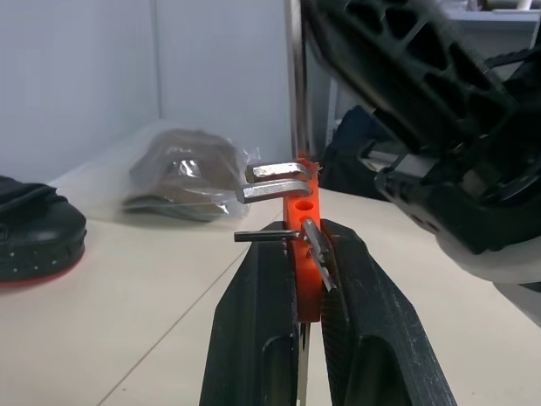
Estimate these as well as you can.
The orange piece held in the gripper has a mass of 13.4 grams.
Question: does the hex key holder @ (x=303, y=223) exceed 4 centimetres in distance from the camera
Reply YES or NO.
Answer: YES.

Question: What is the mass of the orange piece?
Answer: The orange piece has a mass of 13.4 grams.

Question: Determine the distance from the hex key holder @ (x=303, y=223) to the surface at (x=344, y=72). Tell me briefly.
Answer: Roughly 3.7 centimetres.

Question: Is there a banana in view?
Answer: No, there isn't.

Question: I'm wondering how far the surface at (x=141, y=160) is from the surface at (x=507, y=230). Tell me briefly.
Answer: Best guess: 49.8 centimetres.

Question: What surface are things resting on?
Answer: They are on a pale, cream-coloured tabletop with a visible seam.

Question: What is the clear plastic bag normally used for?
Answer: It is normally used for holding or storing items.

